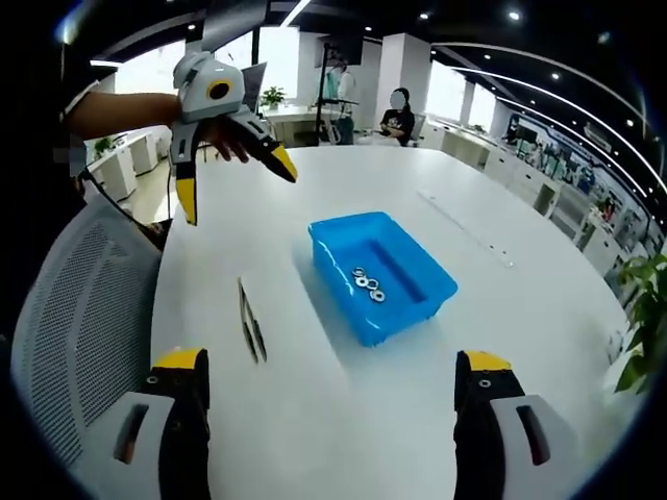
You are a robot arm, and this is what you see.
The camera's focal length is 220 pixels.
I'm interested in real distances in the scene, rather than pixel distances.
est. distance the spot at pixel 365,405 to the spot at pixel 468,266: 0.281 meters
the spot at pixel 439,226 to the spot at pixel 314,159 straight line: 0.444 meters
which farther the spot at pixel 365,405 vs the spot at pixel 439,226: The spot at pixel 439,226
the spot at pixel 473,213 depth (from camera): 0.484 meters
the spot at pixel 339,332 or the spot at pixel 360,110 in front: The spot at pixel 339,332
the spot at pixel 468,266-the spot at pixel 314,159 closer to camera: The spot at pixel 468,266
